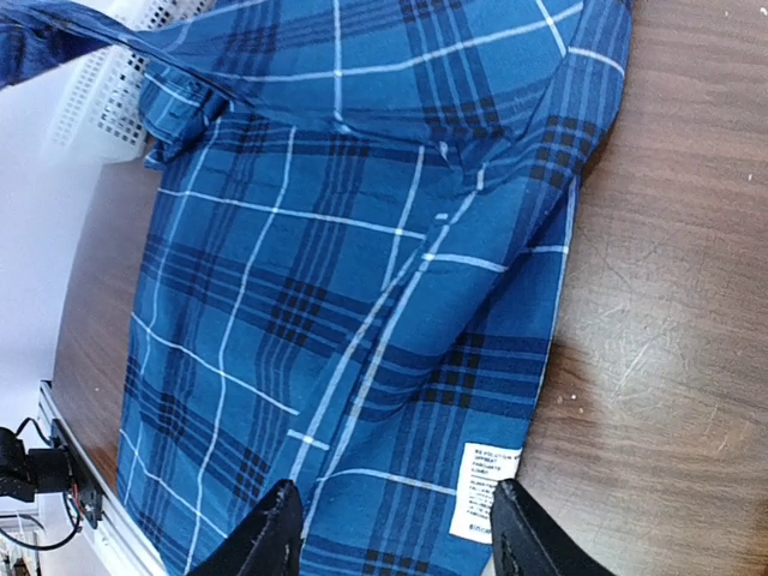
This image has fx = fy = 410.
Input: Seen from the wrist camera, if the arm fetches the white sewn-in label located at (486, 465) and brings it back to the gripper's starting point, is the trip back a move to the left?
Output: Yes.
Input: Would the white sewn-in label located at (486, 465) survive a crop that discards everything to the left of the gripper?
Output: Yes.
